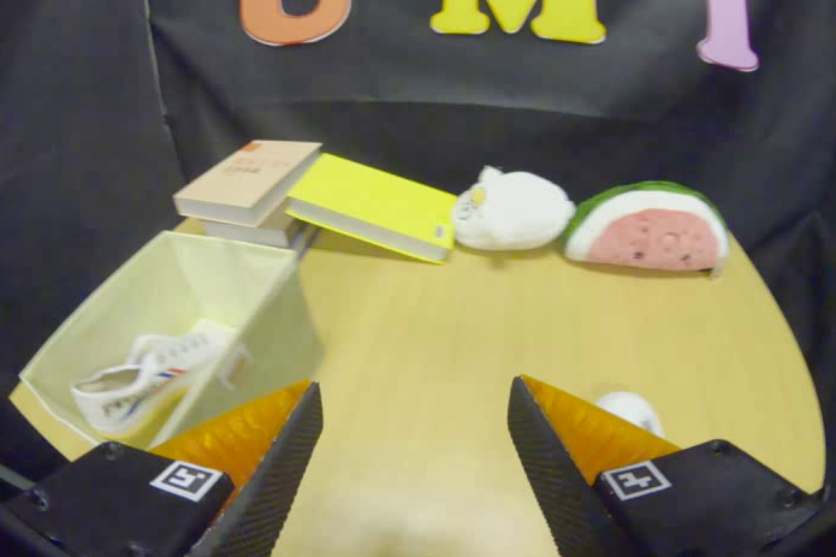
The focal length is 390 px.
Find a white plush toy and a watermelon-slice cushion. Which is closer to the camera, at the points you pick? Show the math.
White plush toy: at (511, 208), depth ≈ 57.2 cm
Watermelon-slice cushion: at (647, 229), depth ≈ 50.9 cm
Depths: 50.9 < 57.2
Closer: watermelon-slice cushion
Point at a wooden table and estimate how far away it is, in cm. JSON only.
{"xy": [479, 351], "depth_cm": 43.7}
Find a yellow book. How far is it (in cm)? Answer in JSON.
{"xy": [375, 208], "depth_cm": 59.3}
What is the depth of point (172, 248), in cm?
41.3
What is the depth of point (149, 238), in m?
0.873
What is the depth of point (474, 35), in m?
0.692
